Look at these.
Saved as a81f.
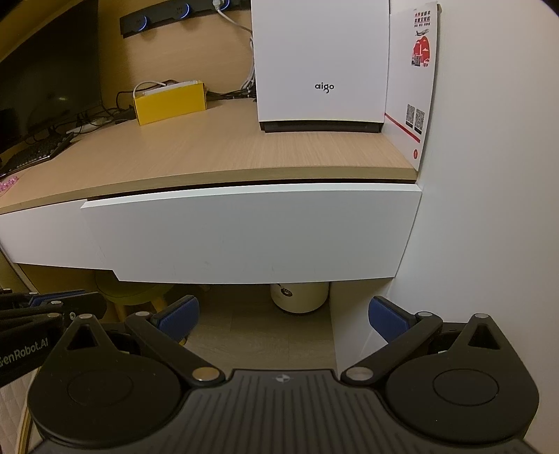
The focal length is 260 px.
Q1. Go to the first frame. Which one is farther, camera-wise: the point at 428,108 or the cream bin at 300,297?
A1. cream bin at 300,297

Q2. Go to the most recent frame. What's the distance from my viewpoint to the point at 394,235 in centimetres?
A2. 33

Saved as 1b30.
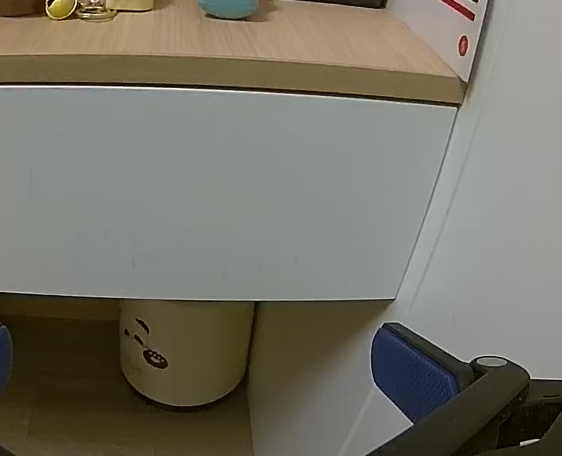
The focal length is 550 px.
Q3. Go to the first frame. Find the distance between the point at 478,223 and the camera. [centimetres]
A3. 18

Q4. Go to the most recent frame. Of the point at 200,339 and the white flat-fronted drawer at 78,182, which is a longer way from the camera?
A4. point at 200,339

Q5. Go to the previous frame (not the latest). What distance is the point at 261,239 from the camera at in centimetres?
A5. 35

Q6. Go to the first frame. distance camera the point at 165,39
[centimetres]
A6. 59

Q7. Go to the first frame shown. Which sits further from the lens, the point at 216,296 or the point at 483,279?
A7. point at 216,296

